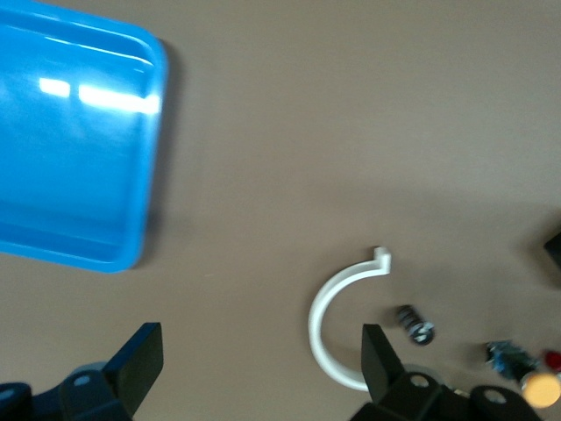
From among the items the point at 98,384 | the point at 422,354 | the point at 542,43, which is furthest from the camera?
the point at 422,354

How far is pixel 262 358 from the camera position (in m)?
0.43

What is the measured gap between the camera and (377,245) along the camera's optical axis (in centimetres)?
40.5

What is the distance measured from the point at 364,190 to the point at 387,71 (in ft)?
0.43

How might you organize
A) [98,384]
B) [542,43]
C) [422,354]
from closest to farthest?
[98,384] < [542,43] < [422,354]

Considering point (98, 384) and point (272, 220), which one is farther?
point (272, 220)

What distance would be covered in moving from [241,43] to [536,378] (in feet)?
1.54

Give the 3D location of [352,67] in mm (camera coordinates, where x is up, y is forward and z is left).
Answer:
(159, 365, -75)

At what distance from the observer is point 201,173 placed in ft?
1.27

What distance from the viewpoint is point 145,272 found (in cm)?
40.9

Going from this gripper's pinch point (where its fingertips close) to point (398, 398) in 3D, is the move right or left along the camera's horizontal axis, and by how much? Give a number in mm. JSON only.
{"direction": "right", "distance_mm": 43}

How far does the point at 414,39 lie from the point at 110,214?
0.39 meters

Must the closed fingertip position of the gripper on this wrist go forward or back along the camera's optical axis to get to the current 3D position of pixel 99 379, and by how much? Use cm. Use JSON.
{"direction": "back", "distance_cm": 5.9}

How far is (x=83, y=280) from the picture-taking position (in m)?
0.41

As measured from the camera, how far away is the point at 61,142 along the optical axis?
0.38m

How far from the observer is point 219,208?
39.5 centimetres

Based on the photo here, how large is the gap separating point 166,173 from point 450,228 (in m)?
0.34

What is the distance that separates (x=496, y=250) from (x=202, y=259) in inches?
13.93

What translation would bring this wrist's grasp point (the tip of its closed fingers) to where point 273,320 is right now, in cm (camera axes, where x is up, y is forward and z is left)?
(-7.0, 25.9, 0.2)

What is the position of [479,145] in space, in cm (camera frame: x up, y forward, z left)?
(7.8, 38.2, -22.2)

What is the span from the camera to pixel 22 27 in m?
0.35

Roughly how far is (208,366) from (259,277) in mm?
139

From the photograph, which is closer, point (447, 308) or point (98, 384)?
point (98, 384)

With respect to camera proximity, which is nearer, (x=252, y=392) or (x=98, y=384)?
(x=98, y=384)

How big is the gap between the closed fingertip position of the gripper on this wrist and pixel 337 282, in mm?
241

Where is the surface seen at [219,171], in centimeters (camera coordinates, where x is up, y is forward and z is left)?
(4.9, 38.6, 7.2)

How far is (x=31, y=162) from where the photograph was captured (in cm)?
38.2
